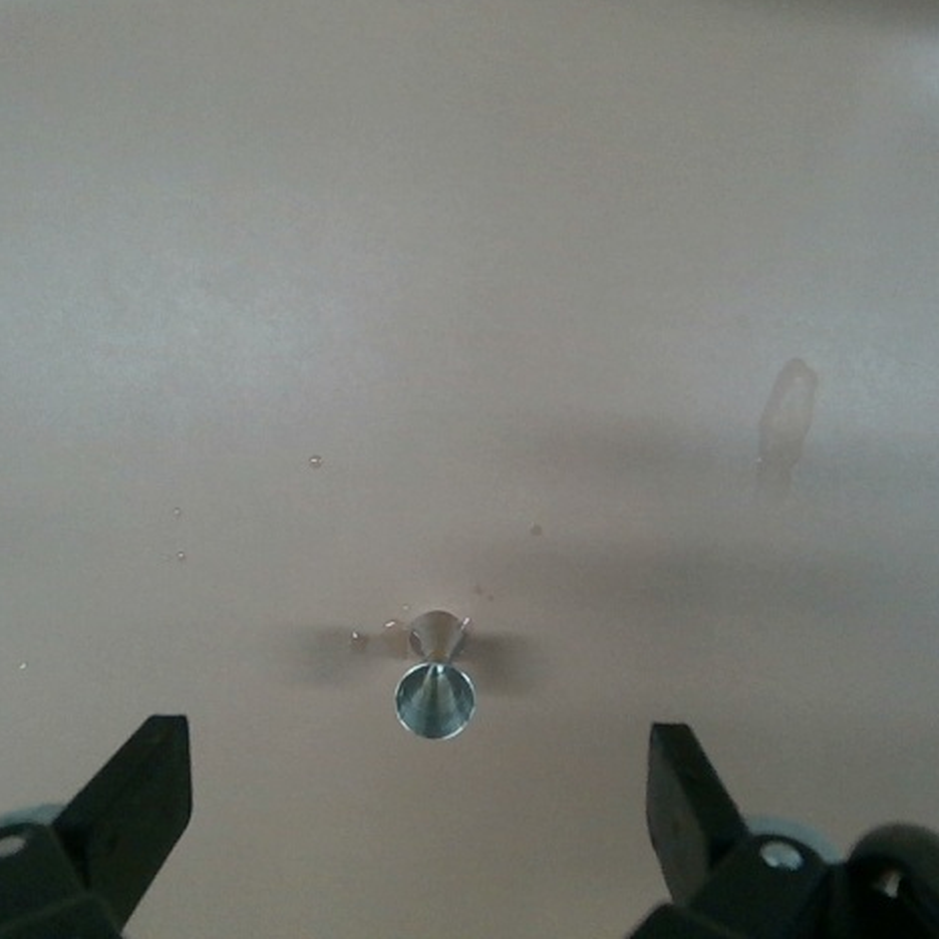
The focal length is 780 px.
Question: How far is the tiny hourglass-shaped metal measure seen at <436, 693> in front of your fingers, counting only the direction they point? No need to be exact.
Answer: approximately 0.30m

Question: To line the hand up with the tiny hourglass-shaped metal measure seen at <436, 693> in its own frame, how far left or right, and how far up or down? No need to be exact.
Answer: left by 0.01m and down by 0.10m

